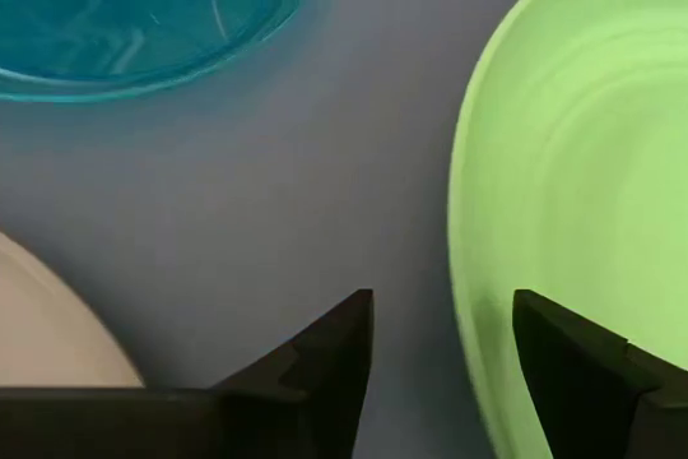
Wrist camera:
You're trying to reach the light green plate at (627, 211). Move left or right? right
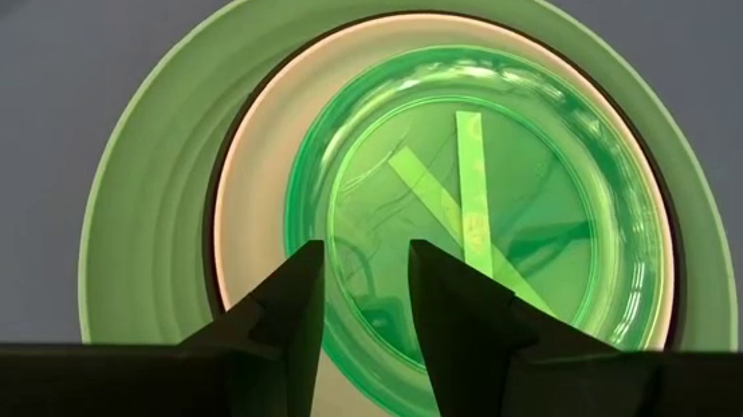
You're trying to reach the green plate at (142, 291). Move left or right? left
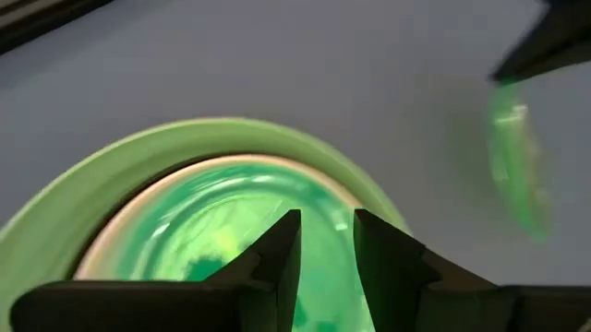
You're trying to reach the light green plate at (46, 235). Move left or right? left
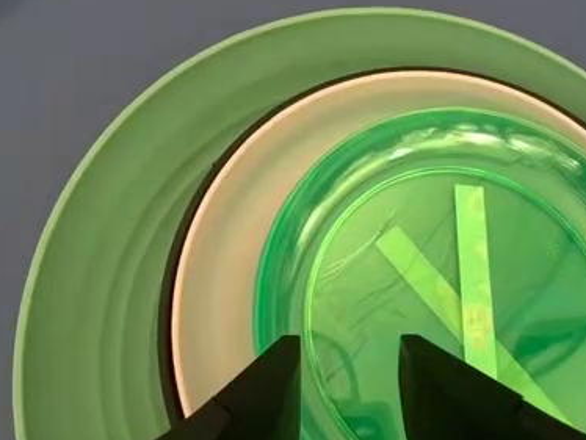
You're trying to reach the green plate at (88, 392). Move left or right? left
